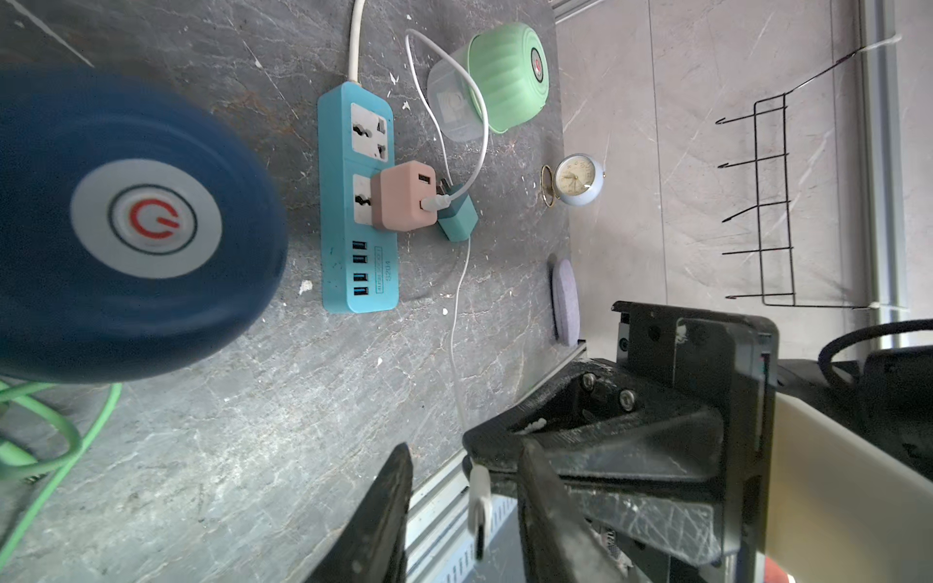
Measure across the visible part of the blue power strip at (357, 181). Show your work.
Physical size ~ 15.7 cm
Edges: (355, 83), (361, 312)
Size in the image = sqrt((361 - 355)**2 + (312 - 83)**2) = 229 px
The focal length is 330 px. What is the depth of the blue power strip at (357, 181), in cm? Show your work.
Depth = focal length * physical size / size in the image = 330 * 15.7 / 229 = 22.6 cm
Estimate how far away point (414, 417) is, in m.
0.316
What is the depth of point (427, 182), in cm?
23.7
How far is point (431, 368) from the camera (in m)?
0.339
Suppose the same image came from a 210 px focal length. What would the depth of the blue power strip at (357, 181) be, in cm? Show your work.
Depth = focal length * physical size / size in the image = 210 * 15.7 / 229 = 14.4 cm
